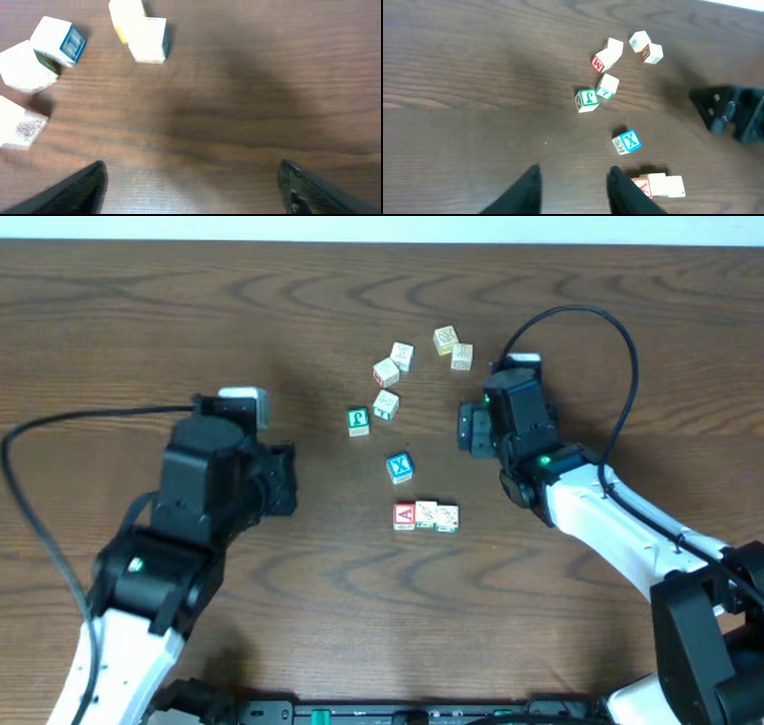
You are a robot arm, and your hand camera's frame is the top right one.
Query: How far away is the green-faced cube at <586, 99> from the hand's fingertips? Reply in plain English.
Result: Something like 9.1 inches.
